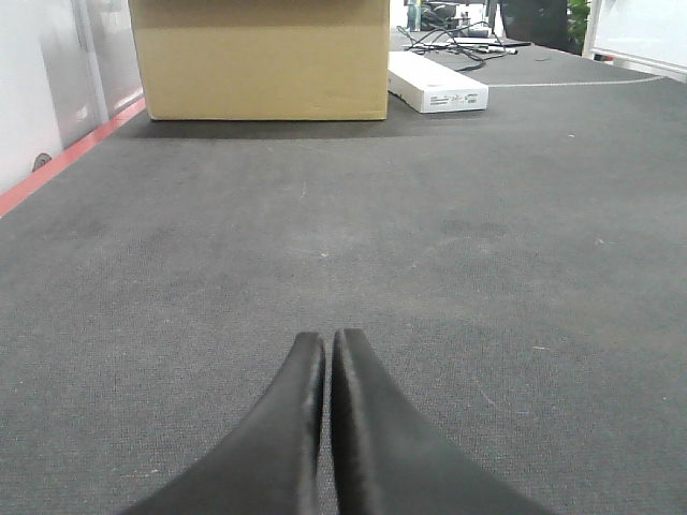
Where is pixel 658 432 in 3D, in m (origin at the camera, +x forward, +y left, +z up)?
(0.310, -0.191, -0.116)

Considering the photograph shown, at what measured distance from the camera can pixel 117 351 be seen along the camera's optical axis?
38.5 centimetres

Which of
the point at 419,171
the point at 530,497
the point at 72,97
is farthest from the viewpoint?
the point at 72,97

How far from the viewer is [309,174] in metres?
0.734

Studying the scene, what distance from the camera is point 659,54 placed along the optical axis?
1.411 metres

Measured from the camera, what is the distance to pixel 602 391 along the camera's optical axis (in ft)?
1.118

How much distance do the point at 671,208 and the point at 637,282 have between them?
0.200 m

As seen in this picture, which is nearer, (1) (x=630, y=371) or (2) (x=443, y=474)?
(2) (x=443, y=474)

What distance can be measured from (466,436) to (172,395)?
18.5 cm

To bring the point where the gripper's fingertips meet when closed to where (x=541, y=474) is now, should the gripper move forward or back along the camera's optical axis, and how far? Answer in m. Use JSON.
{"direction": "forward", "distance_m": 0.166}

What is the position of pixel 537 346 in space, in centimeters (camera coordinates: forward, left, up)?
(38.3, -14.9, -8.1)

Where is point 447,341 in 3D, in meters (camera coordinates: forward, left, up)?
(0.389, -0.085, -0.079)

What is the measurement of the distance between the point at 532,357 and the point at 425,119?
69.8 centimetres

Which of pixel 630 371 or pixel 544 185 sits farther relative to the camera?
pixel 544 185

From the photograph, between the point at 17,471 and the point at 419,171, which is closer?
the point at 17,471

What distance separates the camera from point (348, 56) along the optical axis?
0.944m

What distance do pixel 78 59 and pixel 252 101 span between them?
12.76 inches

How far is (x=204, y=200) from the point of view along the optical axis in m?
0.650

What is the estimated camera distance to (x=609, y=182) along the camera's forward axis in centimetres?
68.2

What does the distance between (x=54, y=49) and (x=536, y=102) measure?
0.917 m

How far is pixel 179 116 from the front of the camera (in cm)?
100.1

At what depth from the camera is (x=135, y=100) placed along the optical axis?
125.2 centimetres

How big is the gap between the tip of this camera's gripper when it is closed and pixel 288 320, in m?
0.301

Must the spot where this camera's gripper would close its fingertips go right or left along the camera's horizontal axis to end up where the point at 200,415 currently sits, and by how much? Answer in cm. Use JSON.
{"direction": "left", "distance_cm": 8.0}

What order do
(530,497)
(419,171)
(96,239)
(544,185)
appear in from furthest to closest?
(419,171) → (544,185) → (96,239) → (530,497)

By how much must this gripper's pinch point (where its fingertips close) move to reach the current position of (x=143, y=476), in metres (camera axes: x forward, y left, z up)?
(0.169, 0.101, -0.102)

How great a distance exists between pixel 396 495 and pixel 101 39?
3.907ft
